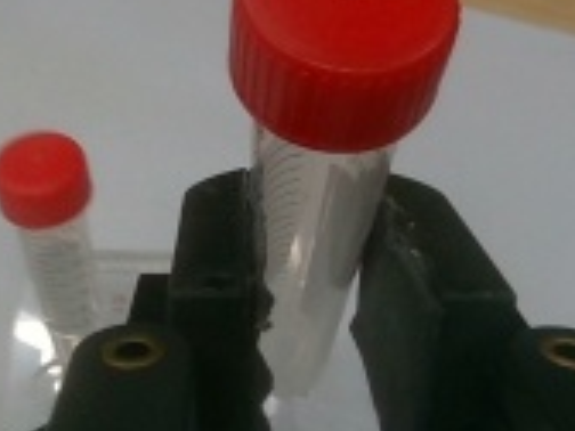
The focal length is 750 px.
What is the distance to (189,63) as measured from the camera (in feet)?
1.223

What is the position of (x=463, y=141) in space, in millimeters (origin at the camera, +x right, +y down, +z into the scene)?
(82, -35, 355)

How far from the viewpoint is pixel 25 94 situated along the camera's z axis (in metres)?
0.347

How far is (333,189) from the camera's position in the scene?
0.075 meters

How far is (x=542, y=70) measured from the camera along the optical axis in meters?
0.395

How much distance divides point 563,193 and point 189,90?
17.8 cm

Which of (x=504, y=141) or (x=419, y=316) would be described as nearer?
(x=419, y=316)

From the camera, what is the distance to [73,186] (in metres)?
0.155

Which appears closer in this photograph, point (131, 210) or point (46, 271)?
point (46, 271)

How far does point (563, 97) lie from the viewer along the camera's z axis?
382 mm

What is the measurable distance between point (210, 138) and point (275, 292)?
255 millimetres

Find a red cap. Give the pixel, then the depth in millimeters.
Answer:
(343, 35), 55 millimeters

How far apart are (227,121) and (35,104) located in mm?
91

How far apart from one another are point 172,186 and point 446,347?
25.5 cm

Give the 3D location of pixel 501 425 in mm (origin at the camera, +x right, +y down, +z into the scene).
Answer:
(22, 21, 78)

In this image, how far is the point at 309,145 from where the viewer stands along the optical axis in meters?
0.062

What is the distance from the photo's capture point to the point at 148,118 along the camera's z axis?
345mm
